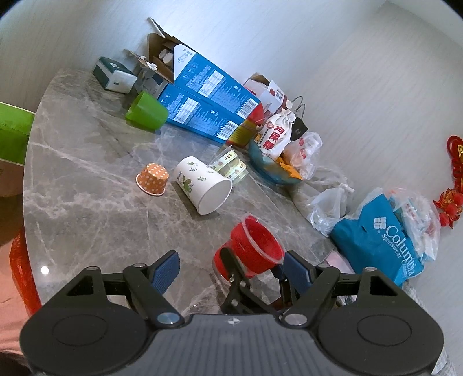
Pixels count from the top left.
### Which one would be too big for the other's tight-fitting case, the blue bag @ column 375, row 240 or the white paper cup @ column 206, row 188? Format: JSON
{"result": "the blue bag"}

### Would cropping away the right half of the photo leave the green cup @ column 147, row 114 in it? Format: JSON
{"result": "yes"}

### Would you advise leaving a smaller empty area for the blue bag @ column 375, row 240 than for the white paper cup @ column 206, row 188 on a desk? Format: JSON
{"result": "no"}

